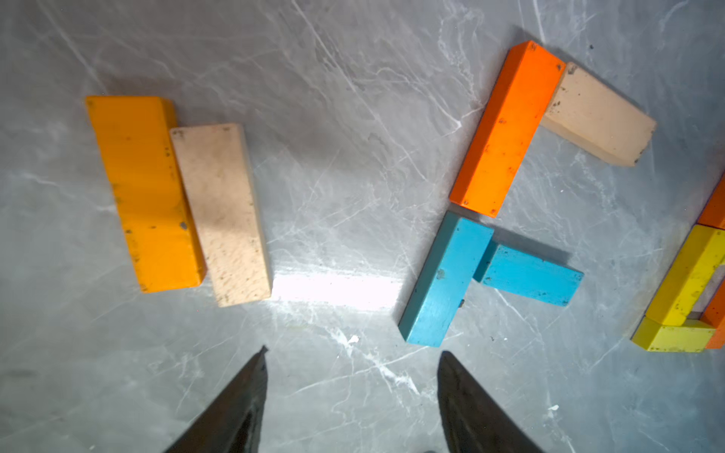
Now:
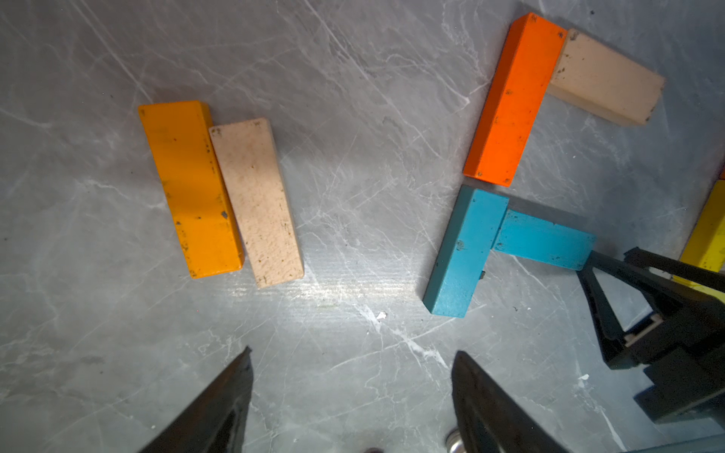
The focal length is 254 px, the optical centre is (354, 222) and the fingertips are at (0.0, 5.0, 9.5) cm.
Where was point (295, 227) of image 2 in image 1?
[264, 243]
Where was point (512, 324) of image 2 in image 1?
[487, 354]
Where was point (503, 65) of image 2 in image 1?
[499, 92]
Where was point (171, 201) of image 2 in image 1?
[122, 206]
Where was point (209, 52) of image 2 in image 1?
[177, 43]
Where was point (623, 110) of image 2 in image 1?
[613, 150]
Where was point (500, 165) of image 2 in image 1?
[487, 195]
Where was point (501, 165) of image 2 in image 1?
[489, 195]
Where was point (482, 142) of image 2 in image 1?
[471, 169]
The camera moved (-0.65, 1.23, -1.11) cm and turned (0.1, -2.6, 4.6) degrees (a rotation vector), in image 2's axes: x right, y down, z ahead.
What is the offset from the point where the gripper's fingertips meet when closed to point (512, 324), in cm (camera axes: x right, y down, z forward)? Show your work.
Same point in image 1: (487, 354)
Lens distortion: small, but non-square pixels can throw off triangulation
Depth by eye ~ 22.5 cm
Right of the camera ~ 14.0 cm
Down from the camera ~ 8.5 cm
From the fingertips = (right, down, depth) - fingertips = (14.0, 8.5, 22.5) - (0.0, 5.0, 9.5) = (14.0, 3.5, 13.0) cm
Would the fingertips close on that exact spot? no
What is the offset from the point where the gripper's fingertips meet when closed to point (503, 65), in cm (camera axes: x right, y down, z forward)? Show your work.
Same point in image 1: (499, 92)
Lens distortion: small, but non-square pixels can throw off triangulation
Depth by eye ~ 15.4 cm
Right of the camera ~ 9.1 cm
Down from the camera ~ -8.9 cm
From the fingertips = (right, down, depth) - fingertips = (9.1, -8.9, 15.4) - (0.0, 5.0, 9.5) = (9.1, -13.9, 5.9) cm
Would the fingertips close on that exact spot? no
